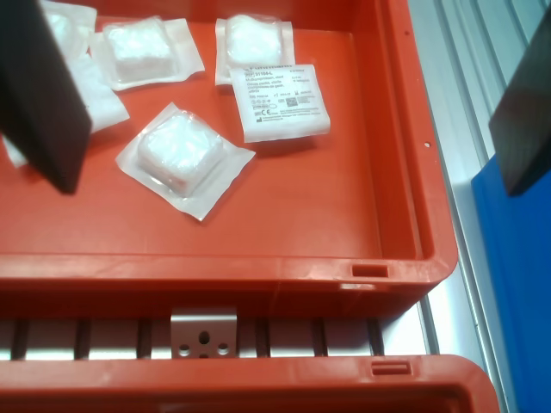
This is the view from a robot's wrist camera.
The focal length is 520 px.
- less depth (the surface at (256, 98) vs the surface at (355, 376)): surface at (355, 376)
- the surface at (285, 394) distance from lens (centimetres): 28.2
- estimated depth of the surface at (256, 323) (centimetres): 36.8
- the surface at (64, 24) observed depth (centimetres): 43.8
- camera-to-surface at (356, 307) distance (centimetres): 35.0
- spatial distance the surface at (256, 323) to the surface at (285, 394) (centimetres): 8.9
